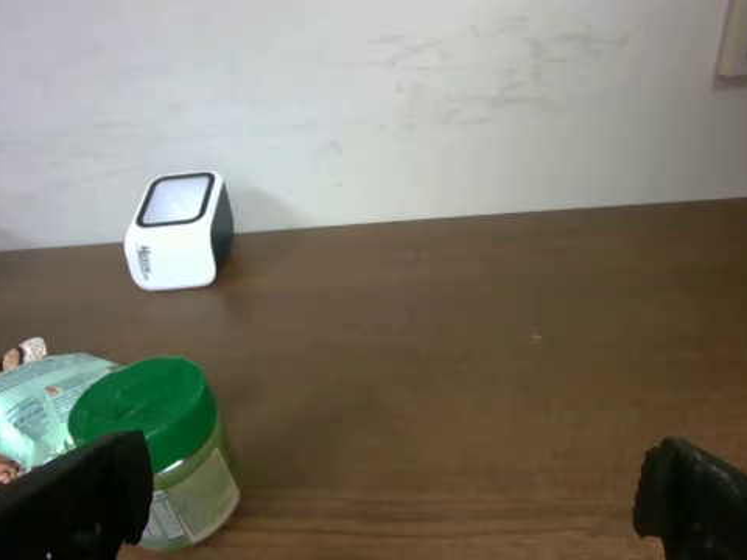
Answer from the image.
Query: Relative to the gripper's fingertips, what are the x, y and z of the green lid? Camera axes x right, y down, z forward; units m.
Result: (-0.119, 0.025, 0.159)
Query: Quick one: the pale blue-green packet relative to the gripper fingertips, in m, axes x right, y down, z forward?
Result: (-0.217, 0.043, 0.193)
